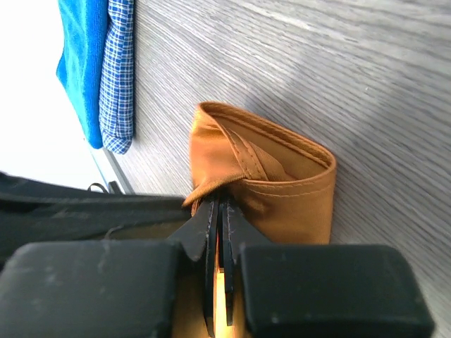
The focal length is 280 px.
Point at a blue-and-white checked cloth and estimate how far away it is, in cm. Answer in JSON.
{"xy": [116, 80], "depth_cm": 25.8}
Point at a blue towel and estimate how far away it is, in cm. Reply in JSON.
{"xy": [85, 17], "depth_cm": 23.8}
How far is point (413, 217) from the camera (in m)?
0.091
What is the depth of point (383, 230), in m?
0.100
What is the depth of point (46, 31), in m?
0.454
